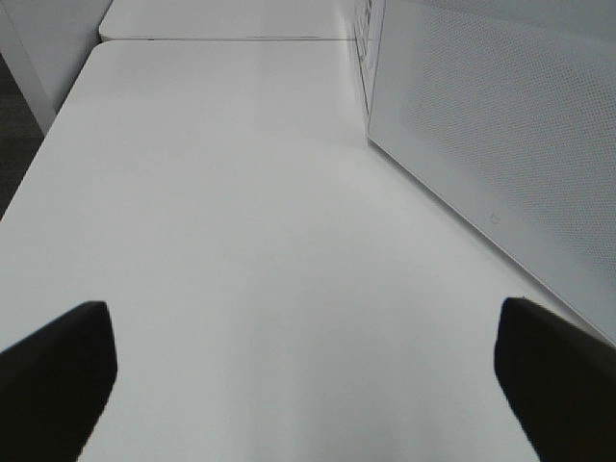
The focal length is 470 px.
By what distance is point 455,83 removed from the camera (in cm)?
38.6

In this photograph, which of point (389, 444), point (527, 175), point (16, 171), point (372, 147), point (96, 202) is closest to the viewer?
point (389, 444)

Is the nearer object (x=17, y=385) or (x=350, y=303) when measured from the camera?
(x=17, y=385)

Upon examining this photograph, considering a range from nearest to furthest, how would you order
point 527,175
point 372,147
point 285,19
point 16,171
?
point 527,175 → point 372,147 → point 285,19 → point 16,171

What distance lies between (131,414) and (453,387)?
0.227 m

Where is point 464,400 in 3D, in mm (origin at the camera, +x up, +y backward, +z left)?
(-134, -337, -111)

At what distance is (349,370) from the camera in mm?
352

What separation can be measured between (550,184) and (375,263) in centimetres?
15.1

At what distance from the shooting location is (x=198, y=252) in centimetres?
42.6

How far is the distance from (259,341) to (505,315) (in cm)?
27.5

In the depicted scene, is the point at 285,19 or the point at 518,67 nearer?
the point at 518,67

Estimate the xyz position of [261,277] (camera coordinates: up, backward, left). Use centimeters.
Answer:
(-5.8, -40.8, 3.9)

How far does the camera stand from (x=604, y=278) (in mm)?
342

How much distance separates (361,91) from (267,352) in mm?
363

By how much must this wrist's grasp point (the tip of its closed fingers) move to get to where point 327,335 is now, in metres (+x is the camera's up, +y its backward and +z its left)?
(-0.066, -0.250, -0.017)

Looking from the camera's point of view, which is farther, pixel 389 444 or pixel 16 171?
pixel 16 171

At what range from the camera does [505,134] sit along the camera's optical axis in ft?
1.196

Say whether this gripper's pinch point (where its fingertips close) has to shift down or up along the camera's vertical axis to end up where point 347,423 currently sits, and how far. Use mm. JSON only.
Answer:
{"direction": "down", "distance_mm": 114}

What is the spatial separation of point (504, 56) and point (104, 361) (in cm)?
32.5

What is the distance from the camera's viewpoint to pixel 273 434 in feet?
1.053

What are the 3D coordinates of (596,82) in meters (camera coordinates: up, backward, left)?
(0.077, -0.291, -0.176)

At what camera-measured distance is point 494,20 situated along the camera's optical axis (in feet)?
1.093

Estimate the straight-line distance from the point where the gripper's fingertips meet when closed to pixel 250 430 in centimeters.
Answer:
23.6

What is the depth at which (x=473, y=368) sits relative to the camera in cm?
35.4

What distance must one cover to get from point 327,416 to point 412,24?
1.039 feet

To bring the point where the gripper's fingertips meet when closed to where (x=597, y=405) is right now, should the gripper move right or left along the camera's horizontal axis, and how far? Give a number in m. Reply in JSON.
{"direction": "right", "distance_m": 0.051}

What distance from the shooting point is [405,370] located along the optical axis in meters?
0.352
